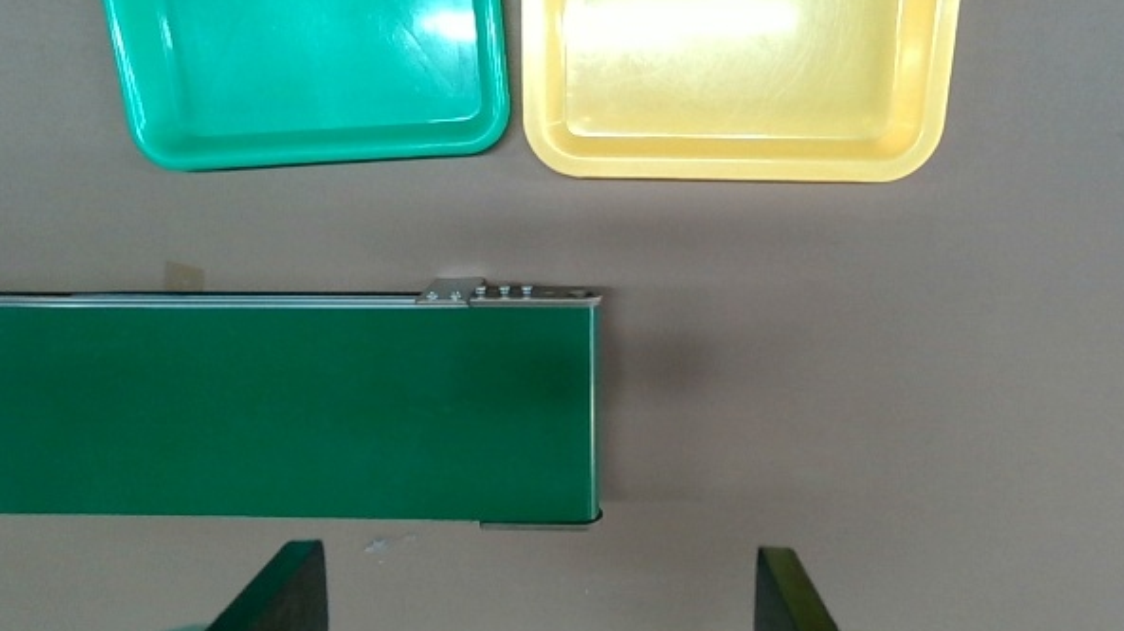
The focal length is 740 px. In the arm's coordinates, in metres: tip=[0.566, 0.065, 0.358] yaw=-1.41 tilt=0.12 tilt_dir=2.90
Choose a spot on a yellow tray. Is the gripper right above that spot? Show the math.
Yellow tray: at (740, 2)
Going straight down, the gripper lands at: (598, 269)
Error right in the picture ≈ 0.094 m
Error up in the picture ≈ 0.174 m
Picture right, in the arm's axes = (cos(yaw), sin(yaw)) = (cos(-1.41), sin(-1.41)) = (0.160, -0.987)
Picture up, in the arm's axes = (-sin(yaw), cos(yaw)) = (0.987, 0.160)
Move = error right × picture right + error up × picture up = 0.094 × (0.160, -0.987) + 0.174 × (0.987, 0.160) = (0.187, -0.065) m
Target = tip + move = (0.566, 0.065) + (0.187, -0.065) = (0.753, 0.000) m
Length of the move = √(0.187² + (-0.065)²) = 0.198 m
Lined up (within 0.02 m)? 0.198 ≥ 0.02, so no
